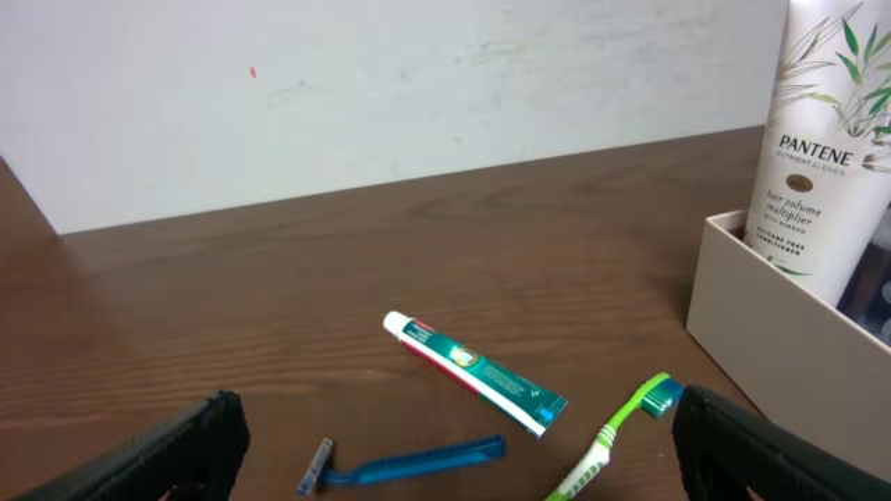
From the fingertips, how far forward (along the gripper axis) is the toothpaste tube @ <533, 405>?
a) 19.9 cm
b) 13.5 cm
b
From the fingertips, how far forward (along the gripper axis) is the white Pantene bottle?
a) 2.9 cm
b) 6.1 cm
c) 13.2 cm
c
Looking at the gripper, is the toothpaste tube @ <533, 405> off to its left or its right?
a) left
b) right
b
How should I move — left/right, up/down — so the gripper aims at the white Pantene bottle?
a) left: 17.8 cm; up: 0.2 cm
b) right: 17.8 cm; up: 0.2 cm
b
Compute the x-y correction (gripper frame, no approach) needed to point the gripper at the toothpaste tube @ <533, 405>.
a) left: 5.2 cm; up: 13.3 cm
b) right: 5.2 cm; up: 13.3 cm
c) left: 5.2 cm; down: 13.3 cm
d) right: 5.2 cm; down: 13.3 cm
d
